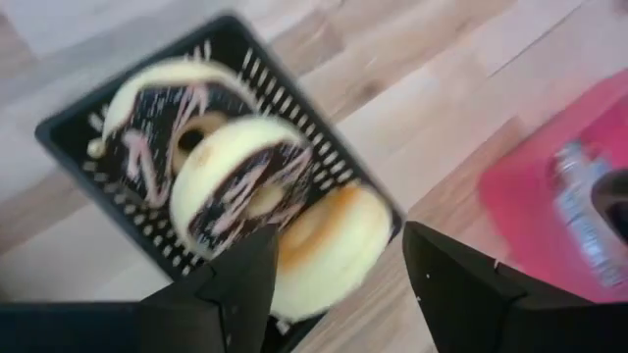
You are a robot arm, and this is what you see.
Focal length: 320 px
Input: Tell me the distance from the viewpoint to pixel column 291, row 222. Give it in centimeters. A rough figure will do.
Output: 17
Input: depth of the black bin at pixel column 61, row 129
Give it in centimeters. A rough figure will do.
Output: 14
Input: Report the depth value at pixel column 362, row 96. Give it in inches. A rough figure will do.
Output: 10
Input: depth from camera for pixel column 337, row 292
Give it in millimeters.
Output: 145
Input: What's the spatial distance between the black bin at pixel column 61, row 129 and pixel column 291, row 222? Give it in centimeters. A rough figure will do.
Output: 11
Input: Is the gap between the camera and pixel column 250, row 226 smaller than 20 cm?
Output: Yes.
